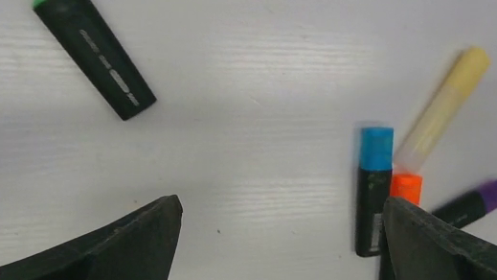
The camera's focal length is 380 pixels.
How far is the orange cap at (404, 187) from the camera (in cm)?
31.9
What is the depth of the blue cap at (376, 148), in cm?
29.0
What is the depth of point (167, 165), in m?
0.242
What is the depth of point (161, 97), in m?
0.235
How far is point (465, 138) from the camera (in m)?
0.335
